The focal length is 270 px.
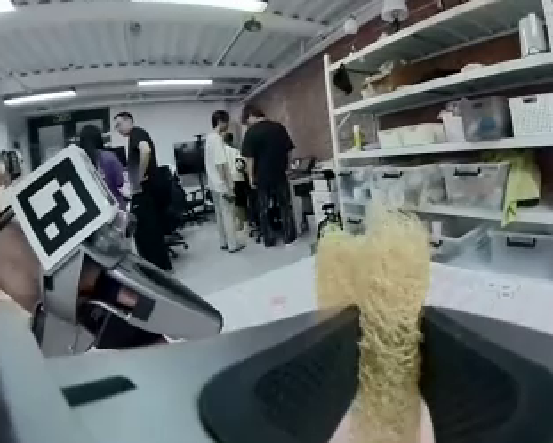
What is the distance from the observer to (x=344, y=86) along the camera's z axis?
2068 mm

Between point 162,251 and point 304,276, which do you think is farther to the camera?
point 162,251

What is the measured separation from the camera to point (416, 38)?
4.647 ft

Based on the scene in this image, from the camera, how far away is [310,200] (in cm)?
359.4

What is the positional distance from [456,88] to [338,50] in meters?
2.108

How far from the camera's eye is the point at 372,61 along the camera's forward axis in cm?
194.7

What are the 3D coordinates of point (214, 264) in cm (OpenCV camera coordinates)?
(-68.7, 46.5, 315.0)

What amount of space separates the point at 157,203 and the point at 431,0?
3560 millimetres

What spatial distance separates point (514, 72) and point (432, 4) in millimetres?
1368

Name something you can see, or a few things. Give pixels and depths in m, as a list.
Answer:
- sponge (374,255): 0.095 m

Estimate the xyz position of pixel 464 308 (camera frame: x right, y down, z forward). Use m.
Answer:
(0.267, 0.145, 0.329)

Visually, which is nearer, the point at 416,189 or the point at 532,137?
the point at 532,137

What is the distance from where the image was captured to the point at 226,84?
5.422 meters

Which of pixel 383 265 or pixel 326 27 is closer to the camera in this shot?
pixel 383 265

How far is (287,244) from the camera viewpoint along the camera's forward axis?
10.855ft

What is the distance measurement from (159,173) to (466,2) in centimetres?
330.4

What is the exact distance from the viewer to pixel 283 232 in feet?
11.240

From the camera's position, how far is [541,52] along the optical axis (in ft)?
2.240
